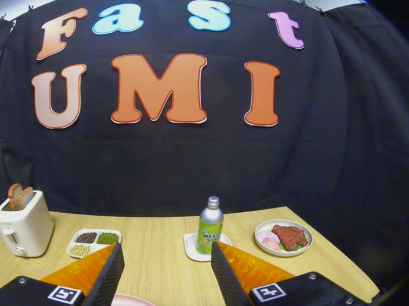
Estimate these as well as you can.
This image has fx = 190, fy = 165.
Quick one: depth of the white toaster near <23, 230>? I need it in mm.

Maybe 295 mm.

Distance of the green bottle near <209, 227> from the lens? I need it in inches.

Looks like 17.8 in.

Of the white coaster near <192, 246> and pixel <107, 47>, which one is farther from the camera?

It's pixel <107, 47>.

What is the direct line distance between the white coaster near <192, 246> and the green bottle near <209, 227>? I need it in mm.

It's about 130 mm.

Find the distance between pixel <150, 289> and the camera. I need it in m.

It's about 0.326 m away.

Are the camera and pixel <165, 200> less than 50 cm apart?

no

